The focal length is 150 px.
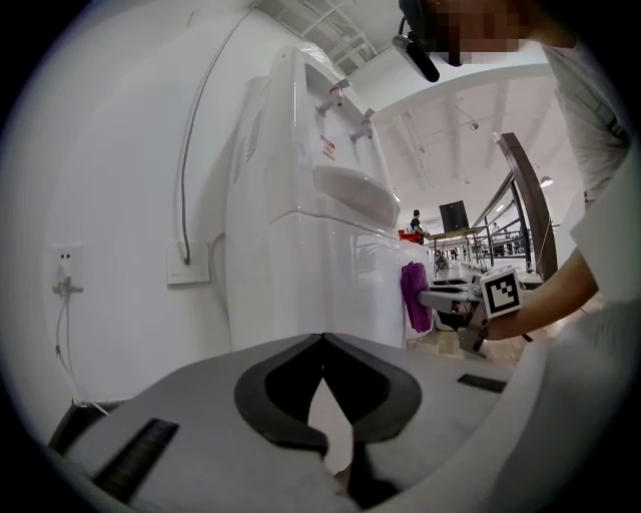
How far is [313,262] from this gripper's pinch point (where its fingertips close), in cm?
5.3

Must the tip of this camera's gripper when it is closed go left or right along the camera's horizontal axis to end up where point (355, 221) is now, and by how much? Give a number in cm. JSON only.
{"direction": "right", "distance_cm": 3.2}

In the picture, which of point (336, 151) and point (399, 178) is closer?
point (336, 151)

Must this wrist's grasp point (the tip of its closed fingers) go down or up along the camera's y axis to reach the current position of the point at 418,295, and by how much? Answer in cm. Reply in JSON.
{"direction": "down", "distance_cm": 2.6}

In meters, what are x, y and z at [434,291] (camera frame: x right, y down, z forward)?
(0.242, 0.077, 0.277)

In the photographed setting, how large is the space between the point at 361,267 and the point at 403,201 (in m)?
7.26

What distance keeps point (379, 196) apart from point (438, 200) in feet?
22.87

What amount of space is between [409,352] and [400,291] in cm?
25.1

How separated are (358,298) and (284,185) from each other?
0.467 feet

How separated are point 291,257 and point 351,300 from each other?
0.08m

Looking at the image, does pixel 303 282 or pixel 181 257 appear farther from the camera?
pixel 181 257

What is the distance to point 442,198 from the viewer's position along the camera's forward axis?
487.5 centimetres

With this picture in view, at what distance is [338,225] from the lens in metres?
0.15

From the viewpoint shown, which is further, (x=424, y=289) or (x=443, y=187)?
(x=443, y=187)

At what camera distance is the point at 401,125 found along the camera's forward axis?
8.548ft

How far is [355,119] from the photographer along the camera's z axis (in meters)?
0.32

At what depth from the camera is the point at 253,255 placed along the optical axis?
17.5 cm

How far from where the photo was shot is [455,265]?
4.14 m

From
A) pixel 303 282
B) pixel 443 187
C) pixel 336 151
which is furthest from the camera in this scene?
pixel 443 187

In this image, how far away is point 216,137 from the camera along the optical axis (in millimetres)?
301

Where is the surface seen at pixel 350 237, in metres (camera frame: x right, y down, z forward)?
(0.032, -0.020, 0.167)

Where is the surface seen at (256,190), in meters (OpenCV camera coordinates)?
(-0.085, -0.085, 0.181)

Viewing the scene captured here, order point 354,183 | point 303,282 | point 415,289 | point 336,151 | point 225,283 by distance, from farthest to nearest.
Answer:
1. point 225,283
2. point 415,289
3. point 336,151
4. point 354,183
5. point 303,282

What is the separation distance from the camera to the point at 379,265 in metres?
0.22

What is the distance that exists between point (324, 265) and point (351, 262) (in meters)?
0.04

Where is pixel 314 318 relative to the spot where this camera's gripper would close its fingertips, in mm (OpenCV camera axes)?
(-14, -1, 10)

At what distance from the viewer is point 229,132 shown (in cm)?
32.8
